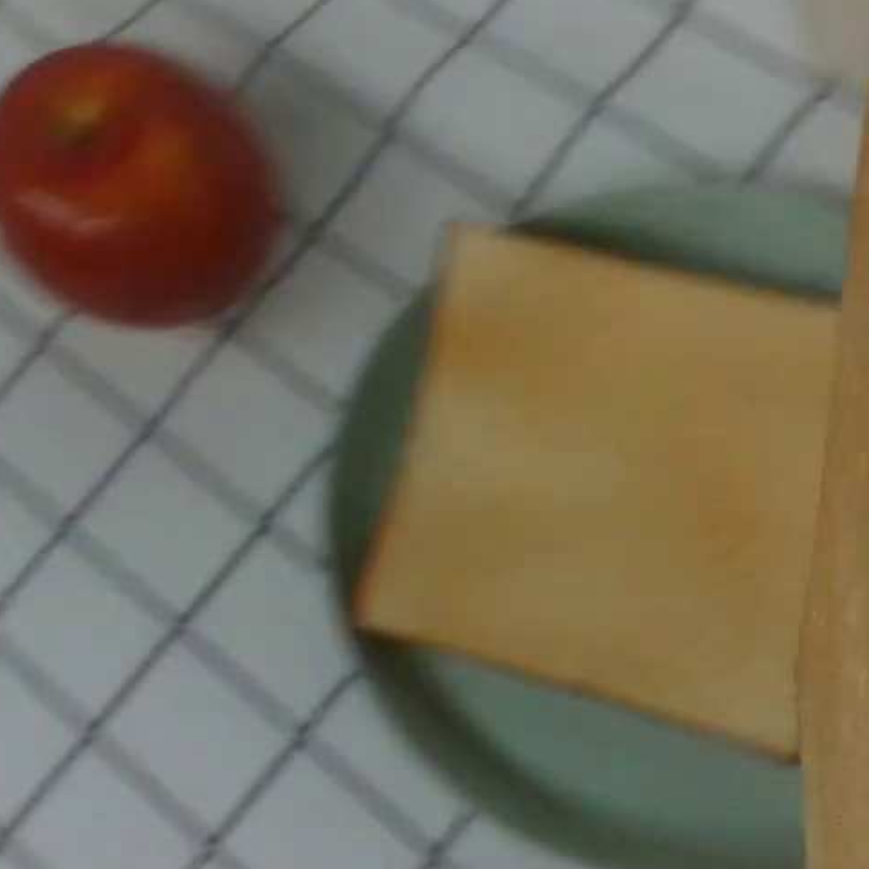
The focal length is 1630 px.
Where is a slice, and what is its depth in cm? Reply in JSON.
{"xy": [592, 547], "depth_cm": 38.1}
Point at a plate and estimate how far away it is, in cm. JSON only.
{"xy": [657, 804], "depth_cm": 38.7}
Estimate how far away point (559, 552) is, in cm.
38.5
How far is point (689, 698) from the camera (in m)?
0.367
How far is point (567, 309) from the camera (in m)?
0.394
